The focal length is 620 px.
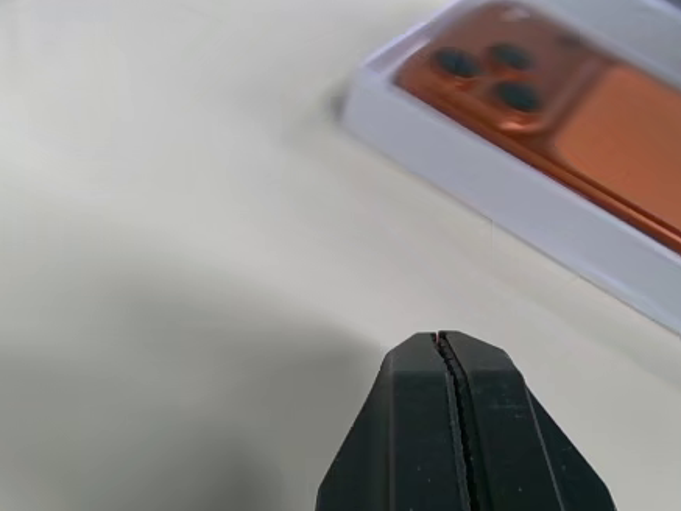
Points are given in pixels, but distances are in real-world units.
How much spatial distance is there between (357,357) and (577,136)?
89 millimetres

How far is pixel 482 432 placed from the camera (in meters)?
0.063

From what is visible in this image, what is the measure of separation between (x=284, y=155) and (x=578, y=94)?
0.292 ft

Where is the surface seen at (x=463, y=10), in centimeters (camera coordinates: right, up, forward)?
(4.0, 8.0, 20.3)

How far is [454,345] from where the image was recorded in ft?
0.270

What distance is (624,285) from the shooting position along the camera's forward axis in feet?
0.515

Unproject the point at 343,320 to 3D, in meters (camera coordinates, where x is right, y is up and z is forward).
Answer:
(0.001, -0.014, 0.136)

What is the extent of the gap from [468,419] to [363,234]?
0.095m

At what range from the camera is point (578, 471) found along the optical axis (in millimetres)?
62

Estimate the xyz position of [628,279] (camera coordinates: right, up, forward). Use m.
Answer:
(0.075, -0.006, 0.155)

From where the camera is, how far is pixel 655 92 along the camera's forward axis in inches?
7.69

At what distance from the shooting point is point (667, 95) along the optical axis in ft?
0.643

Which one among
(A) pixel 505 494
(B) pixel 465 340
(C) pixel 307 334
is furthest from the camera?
(C) pixel 307 334

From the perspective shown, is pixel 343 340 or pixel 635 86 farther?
pixel 635 86

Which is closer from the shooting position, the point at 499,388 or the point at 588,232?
the point at 499,388

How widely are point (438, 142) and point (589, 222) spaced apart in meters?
0.045

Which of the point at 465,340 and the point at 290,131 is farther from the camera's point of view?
the point at 290,131

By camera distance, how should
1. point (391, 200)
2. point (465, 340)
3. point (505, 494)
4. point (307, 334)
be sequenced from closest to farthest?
point (505, 494) → point (465, 340) → point (307, 334) → point (391, 200)

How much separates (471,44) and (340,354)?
0.355 ft

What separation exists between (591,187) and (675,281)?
31mm

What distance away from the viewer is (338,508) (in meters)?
0.060

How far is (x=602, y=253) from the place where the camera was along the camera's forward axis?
15.5 centimetres

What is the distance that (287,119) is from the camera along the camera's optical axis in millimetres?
180
